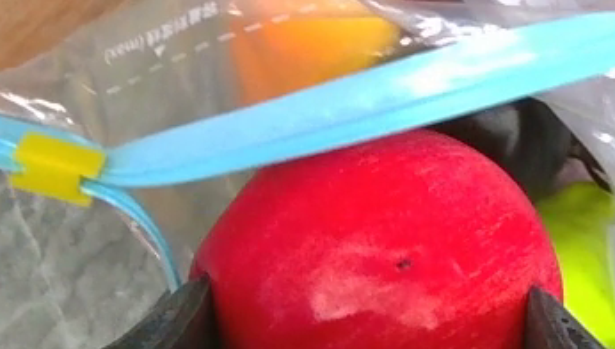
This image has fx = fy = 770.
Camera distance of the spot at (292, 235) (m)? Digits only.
0.13
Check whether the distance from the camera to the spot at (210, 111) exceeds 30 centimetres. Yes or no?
no
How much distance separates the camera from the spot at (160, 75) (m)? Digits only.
0.16
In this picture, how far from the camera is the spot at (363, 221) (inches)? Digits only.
5
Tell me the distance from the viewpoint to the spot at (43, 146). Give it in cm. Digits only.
15
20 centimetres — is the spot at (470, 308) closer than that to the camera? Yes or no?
yes
